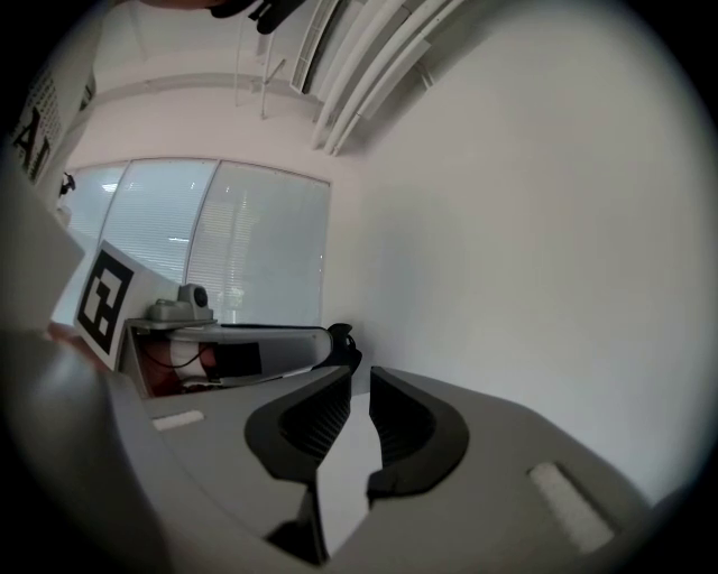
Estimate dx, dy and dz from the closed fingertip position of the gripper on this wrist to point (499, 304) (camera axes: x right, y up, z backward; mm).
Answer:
(487, -18, -383)

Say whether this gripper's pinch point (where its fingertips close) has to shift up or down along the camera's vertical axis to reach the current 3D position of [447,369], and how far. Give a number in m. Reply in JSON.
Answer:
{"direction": "down", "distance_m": 0.321}

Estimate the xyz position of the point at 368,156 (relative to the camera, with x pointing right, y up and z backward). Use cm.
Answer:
(8.3, 137.9, -158.1)

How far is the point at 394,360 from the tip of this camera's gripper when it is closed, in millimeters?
967

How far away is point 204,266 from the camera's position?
41.42 inches

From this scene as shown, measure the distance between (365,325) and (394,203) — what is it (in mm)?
937

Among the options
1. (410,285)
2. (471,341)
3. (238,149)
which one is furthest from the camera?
(238,149)

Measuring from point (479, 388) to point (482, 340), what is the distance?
0.191 m

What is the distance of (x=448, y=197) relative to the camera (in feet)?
2.347

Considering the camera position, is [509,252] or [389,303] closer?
[509,252]

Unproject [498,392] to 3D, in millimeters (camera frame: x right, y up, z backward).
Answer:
(482, -382, -435)

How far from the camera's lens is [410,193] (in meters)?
0.974

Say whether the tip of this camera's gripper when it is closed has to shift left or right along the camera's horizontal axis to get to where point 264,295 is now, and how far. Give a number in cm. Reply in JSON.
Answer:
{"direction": "left", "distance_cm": 76.6}

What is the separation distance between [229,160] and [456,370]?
7.505 ft

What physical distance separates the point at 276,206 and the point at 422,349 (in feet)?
5.114

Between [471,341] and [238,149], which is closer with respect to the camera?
[471,341]

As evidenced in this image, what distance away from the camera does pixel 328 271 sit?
149.0 centimetres

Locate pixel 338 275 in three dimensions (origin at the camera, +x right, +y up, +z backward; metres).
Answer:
(-0.205, 0.079, -1.526)

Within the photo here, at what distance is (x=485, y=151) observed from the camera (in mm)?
515

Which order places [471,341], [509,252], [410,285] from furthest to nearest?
1. [410,285]
2. [471,341]
3. [509,252]

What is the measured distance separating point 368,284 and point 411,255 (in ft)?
1.591

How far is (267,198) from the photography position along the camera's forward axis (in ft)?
4.279

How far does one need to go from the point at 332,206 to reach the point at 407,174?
0.819 metres

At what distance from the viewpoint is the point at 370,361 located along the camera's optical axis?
117.9 cm

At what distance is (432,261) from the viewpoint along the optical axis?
2.608 ft

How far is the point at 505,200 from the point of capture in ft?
1.541
